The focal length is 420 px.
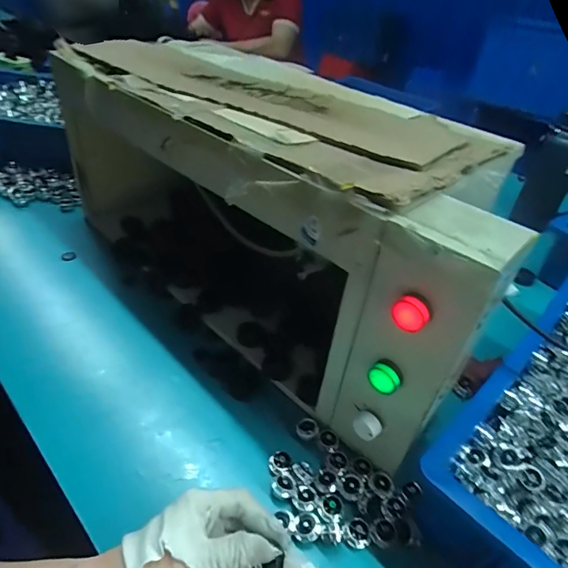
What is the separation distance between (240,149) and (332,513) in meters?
0.357

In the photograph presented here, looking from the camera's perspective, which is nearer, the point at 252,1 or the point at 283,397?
the point at 283,397

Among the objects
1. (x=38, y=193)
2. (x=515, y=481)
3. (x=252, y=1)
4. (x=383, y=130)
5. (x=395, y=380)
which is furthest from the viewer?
(x=252, y=1)

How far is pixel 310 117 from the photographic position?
0.481 m

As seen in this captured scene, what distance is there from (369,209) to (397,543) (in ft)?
1.013

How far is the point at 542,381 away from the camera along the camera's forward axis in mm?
488

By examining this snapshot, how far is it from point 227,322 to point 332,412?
207 millimetres

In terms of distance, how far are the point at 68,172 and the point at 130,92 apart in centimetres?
44.3

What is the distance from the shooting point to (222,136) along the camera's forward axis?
1.349 feet

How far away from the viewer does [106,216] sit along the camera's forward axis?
0.816m

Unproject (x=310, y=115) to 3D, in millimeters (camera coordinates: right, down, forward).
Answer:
(31, -192, 481)

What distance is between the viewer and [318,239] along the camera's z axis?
369 millimetres

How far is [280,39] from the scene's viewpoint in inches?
51.27

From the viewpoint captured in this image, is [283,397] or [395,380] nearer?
[395,380]

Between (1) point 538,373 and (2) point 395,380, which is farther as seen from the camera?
(1) point 538,373

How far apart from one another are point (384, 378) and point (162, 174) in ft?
1.426

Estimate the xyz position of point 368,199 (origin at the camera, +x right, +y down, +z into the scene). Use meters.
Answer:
(0.063, -0.063, 0.314)

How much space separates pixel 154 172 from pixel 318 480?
0.464 m

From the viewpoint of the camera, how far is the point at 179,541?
1.005 feet

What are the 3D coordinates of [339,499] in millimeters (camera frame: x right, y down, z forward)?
(55, 213, 417)

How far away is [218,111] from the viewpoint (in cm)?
46.5

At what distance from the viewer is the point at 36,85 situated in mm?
981

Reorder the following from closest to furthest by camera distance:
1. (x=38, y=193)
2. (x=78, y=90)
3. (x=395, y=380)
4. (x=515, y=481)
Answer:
1. (x=395, y=380)
2. (x=515, y=481)
3. (x=78, y=90)
4. (x=38, y=193)
